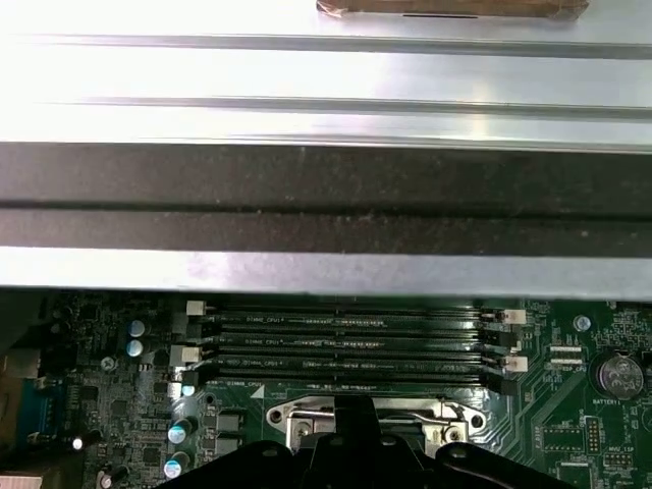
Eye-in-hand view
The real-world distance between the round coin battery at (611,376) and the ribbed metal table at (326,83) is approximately 8.3in.
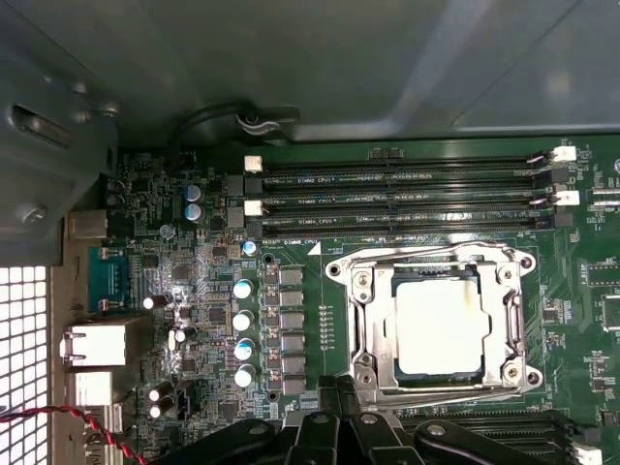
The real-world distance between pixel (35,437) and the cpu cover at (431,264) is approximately 7.0in.
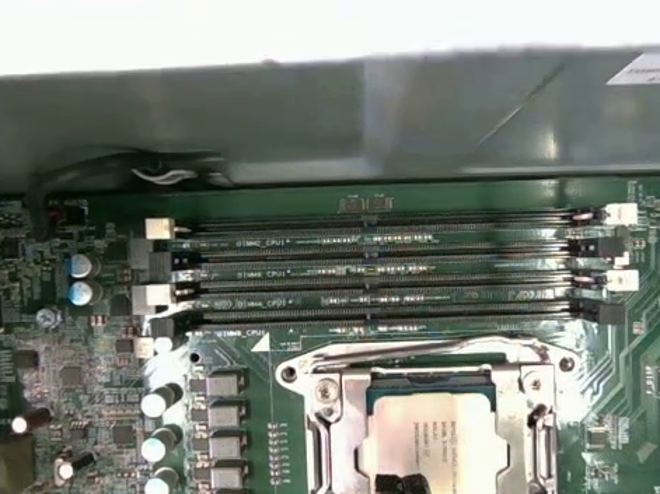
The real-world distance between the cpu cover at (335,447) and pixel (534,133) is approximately 4.6in.
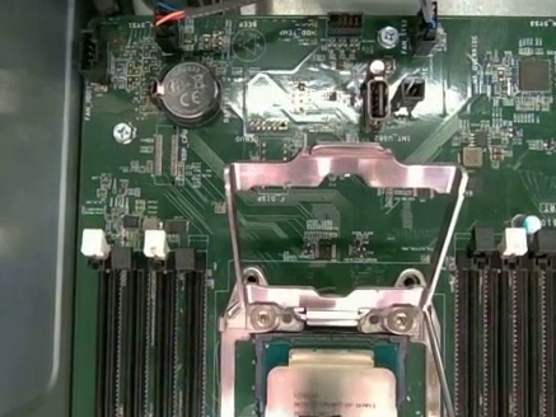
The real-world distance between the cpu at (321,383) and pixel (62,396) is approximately 3.5in.
